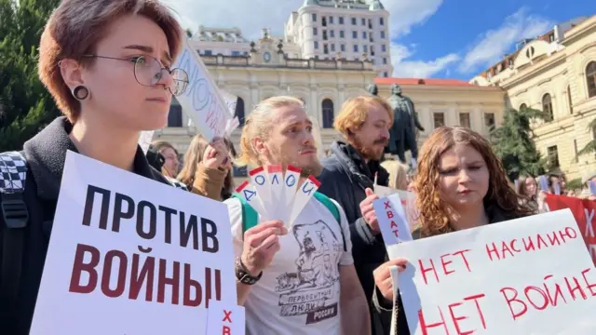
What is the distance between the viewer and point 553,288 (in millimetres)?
1635

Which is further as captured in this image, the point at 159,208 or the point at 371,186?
the point at 371,186

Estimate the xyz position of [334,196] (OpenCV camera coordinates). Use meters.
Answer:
(0.19, 0.15, 2.50)

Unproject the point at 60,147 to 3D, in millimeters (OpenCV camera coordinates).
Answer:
(-575, -48, 1167)

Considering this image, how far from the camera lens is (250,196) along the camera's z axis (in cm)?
153

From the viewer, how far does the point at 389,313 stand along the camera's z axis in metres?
1.73

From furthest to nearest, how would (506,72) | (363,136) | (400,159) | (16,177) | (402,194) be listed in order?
(506,72) > (400,159) > (363,136) > (402,194) > (16,177)

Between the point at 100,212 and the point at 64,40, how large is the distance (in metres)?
0.48

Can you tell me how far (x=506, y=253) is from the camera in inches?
66.1

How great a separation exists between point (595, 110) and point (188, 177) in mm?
32842

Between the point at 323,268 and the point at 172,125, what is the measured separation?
109 ft

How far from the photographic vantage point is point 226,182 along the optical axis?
333 cm

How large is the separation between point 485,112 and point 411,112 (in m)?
35.8

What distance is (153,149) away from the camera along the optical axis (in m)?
4.36

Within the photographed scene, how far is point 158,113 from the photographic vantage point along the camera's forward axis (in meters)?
1.26

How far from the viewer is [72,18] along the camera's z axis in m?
1.20

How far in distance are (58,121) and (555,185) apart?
5.59 m

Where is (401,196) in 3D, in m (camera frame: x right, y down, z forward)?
(0.52, 0.15, 2.41)

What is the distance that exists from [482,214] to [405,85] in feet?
131

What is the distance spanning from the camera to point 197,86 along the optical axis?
99.4 inches

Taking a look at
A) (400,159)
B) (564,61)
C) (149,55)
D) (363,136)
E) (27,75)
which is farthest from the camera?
(564,61)

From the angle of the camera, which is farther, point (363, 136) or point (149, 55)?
point (363, 136)

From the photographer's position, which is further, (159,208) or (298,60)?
(298,60)
